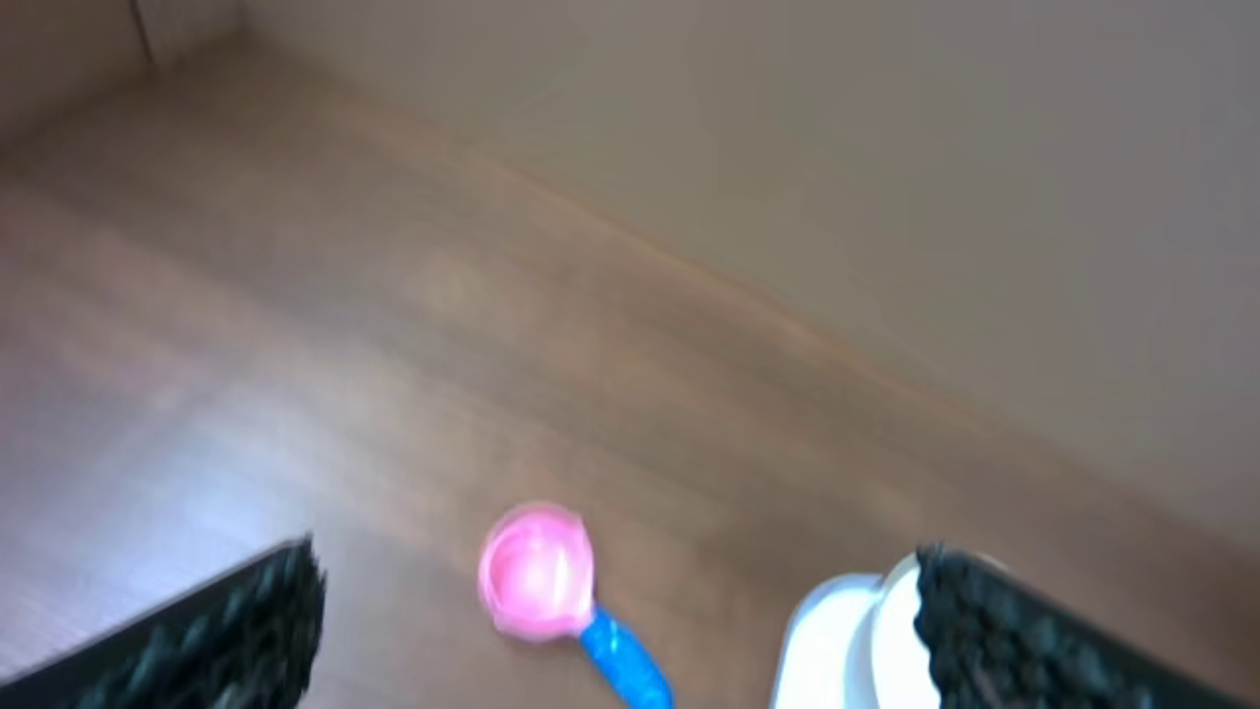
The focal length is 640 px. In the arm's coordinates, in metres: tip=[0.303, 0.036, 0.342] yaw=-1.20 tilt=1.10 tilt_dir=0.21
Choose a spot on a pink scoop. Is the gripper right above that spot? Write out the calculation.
Pink scoop: at (536, 572)
Spot straight below the gripper: below the image
Gap right in the image ≈ 0.043 m
Gap up in the image ≈ 0.105 m
Image right, in the arm's axes = (cos(yaw), sin(yaw)) = (cos(-1.20), sin(-1.20)) = (0.362, -0.932)
Image up, in the arm's axes = (-sin(yaw), cos(yaw)) = (0.932, 0.362)
Move = gap right · image right + gap up · image up = 0.043 · (0.362, -0.932) + 0.105 · (0.932, 0.362) = (0.113, -0.002) m
Target = tip + move = (0.303, 0.036) + (0.113, -0.002) = (0.416, 0.034) m
Distance to move = √(0.113² + (-0.002)²) = 0.113 m
Lined up (within 0.02 m)? 0.113 ≥ 0.02, so no
